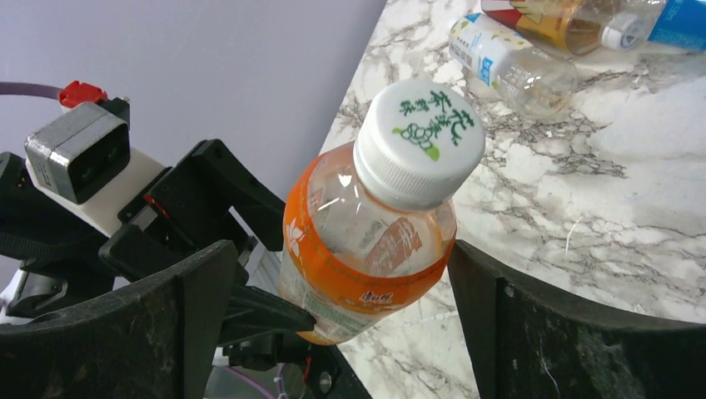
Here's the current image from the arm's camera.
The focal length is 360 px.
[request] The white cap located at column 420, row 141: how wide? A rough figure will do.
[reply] ~30mm
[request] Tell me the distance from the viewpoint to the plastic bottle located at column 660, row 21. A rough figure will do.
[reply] ~268mm
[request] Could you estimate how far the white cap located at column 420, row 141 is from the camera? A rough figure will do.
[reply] ~89mm
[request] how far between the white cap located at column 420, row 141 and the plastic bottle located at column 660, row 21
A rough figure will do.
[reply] ~304mm
